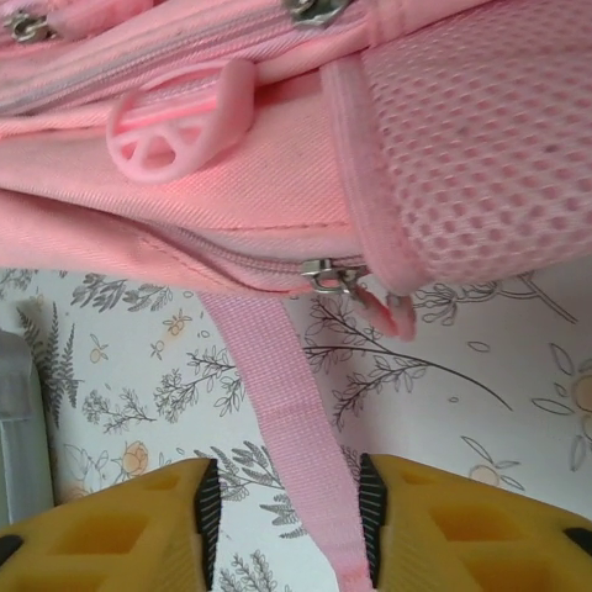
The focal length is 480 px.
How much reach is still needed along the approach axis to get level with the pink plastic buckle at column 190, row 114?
44 mm
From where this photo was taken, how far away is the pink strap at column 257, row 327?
164 mm
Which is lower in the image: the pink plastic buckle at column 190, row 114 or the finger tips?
the finger tips
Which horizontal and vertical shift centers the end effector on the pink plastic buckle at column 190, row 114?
21 mm to the left and 63 mm up
